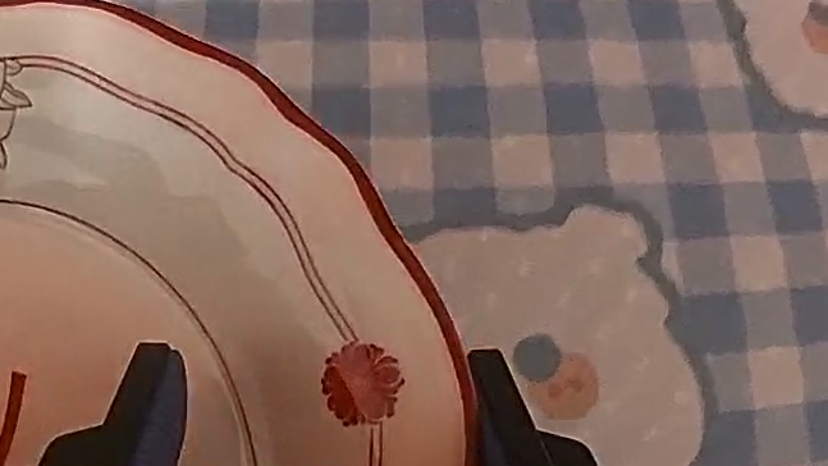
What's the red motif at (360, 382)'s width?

0.5 inches

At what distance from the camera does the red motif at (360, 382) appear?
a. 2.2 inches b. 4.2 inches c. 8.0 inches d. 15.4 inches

b. 4.2 inches

